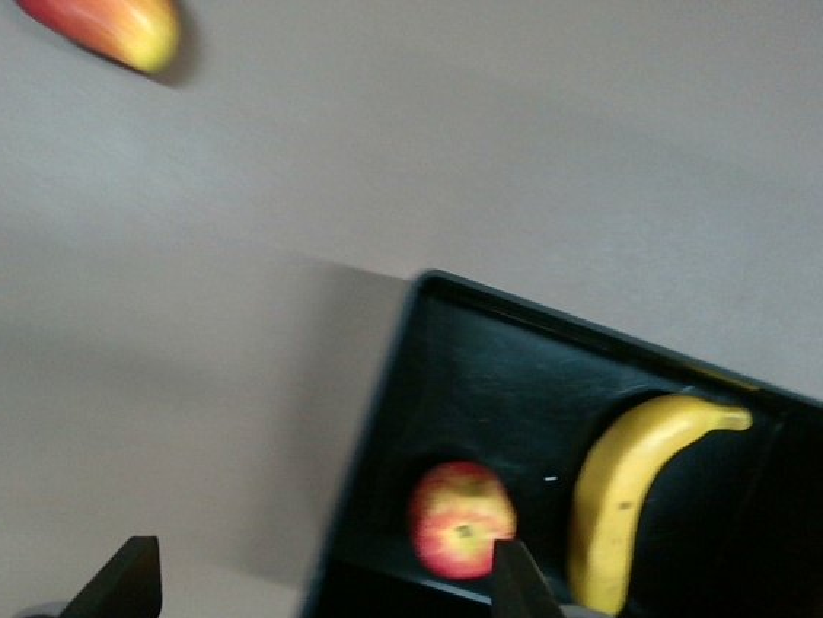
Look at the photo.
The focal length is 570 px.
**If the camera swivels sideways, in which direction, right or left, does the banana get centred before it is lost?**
Right.

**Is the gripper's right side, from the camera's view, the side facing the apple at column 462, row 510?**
Yes.

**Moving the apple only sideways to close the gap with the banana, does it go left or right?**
Right.

